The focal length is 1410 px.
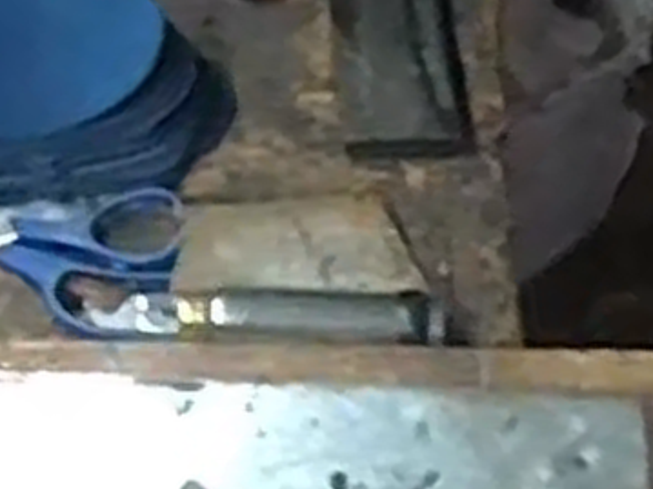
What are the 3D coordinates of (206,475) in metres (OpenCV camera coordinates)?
(-0.046, 0.088, 0.540)

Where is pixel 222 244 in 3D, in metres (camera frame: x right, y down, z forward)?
(-0.044, 0.000, 0.593)

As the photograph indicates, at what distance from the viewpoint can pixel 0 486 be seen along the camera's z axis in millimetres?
543

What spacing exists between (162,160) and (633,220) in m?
1.023

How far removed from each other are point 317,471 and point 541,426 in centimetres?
8.5

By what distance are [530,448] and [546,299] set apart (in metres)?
0.973

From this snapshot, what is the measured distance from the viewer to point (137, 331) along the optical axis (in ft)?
1.856

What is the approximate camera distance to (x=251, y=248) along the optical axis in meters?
0.595

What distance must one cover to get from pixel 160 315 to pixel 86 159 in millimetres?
81

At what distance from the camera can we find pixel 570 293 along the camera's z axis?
1.503m

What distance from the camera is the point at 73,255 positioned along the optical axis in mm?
601

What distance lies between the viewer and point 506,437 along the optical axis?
53.8 centimetres

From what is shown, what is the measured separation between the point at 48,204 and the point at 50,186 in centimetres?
1.4

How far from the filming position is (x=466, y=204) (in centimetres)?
63.2

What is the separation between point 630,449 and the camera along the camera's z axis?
0.531 meters

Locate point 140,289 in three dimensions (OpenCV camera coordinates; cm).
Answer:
(-7.9, 1.9, 59.6)

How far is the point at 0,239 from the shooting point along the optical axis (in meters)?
0.610

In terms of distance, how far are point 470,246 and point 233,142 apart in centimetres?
11.6
